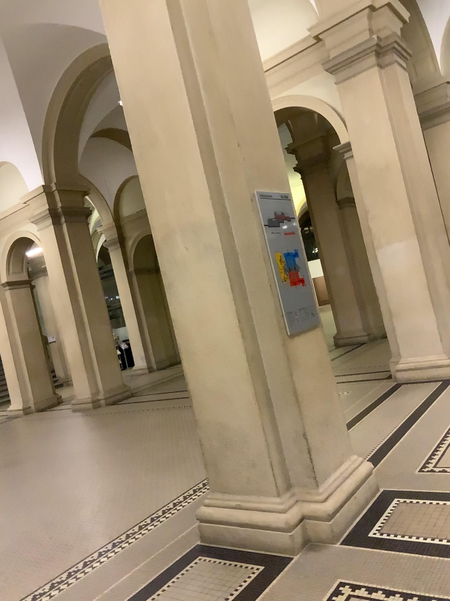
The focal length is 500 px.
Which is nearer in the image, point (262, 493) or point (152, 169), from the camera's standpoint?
point (262, 493)

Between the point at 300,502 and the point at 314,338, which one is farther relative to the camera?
the point at 314,338

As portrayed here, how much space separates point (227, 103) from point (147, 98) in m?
0.51

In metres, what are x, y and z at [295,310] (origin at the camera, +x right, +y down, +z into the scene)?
(0.45, 0.10, 3.14)

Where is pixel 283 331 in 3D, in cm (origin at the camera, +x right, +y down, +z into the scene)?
(36, 23, 304)

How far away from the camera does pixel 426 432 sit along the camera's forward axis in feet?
13.8

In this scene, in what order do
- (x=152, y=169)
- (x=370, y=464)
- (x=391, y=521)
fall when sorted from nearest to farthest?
(x=391, y=521), (x=152, y=169), (x=370, y=464)

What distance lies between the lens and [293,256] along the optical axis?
10.5ft

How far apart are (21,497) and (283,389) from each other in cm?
323

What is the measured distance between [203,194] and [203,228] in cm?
20

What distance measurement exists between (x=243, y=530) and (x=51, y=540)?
1.62 m

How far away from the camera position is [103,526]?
149 inches

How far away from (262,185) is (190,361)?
1213 mm

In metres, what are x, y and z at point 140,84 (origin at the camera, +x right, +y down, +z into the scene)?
(-0.53, -1.32, 3.17)

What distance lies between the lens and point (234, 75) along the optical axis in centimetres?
312

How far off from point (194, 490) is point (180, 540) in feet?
2.51

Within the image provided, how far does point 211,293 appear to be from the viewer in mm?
3037

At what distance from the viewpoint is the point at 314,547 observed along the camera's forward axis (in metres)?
2.80

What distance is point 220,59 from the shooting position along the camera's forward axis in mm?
3086

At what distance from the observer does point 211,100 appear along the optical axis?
9.93 feet

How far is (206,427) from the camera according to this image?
3.20 metres

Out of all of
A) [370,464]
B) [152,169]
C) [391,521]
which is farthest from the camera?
[370,464]
